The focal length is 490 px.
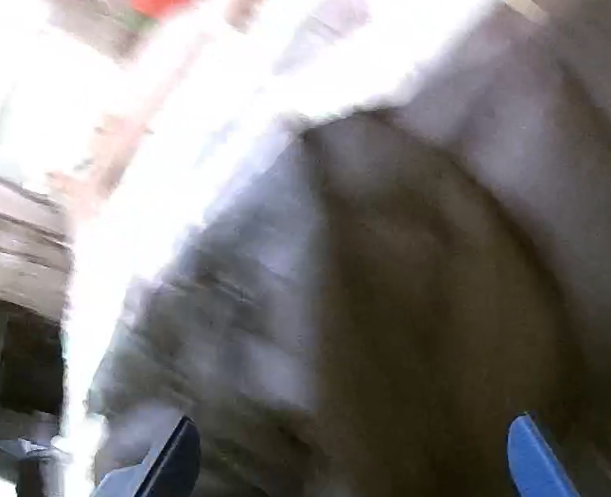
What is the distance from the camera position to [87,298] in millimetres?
776

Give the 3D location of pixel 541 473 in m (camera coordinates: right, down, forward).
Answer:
(0.048, 0.045, 0.084)

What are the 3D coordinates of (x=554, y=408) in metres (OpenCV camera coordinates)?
(0.106, 0.067, 0.182)

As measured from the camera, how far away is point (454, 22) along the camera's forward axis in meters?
0.35

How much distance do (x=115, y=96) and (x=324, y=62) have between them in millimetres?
731

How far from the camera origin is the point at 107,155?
3.482 feet

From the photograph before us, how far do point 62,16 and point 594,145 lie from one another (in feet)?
4.56

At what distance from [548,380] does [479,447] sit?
42 millimetres

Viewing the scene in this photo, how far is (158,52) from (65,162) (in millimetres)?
371

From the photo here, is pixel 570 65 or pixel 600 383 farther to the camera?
pixel 570 65

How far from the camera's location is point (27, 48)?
1.18 metres

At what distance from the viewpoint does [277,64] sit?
0.55 metres

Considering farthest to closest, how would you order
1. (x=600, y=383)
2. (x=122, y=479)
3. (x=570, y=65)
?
(x=570, y=65), (x=600, y=383), (x=122, y=479)

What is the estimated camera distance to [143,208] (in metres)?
0.70

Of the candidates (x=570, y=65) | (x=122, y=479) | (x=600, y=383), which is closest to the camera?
(x=122, y=479)

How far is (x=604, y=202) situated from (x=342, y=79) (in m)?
0.29

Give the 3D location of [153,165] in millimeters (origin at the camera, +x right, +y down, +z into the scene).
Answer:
(-243, -135, 750)

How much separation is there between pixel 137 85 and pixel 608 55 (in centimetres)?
98.2

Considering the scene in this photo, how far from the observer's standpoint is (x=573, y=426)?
176mm

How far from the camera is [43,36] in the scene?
117.1 centimetres

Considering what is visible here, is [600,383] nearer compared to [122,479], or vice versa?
[122,479]

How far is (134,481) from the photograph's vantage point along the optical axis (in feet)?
0.28
